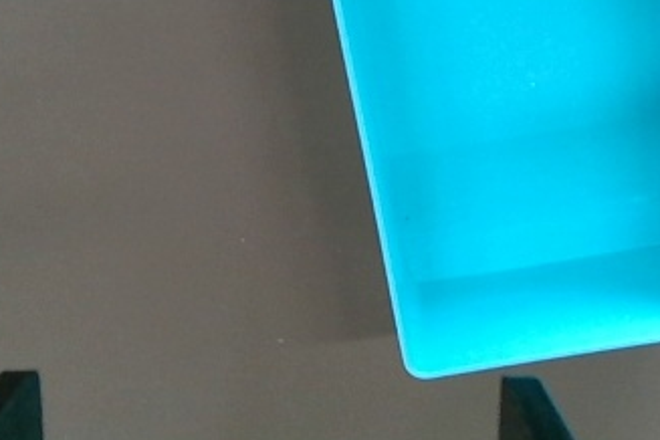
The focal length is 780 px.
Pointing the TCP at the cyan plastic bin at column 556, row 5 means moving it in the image up.
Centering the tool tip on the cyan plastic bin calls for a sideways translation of 0.169 m to the right.
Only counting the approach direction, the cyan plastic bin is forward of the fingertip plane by 0.380 m.
